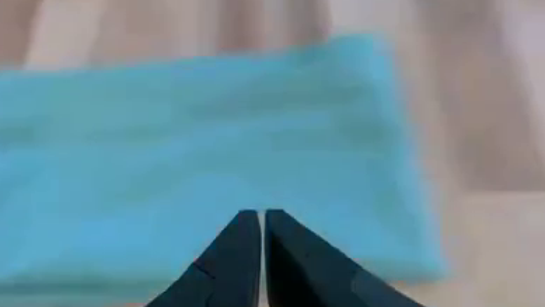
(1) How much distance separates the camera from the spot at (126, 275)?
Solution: 20.2 cm
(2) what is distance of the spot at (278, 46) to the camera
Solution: 26.1 cm
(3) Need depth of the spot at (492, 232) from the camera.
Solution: 21.2 cm
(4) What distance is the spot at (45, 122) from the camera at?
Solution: 23.7 cm
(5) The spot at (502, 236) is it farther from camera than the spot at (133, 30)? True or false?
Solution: False
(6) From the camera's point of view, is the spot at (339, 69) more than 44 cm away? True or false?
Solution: False
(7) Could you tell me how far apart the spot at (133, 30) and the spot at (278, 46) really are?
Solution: 8.8 cm
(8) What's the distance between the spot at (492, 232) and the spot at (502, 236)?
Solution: 0.4 cm
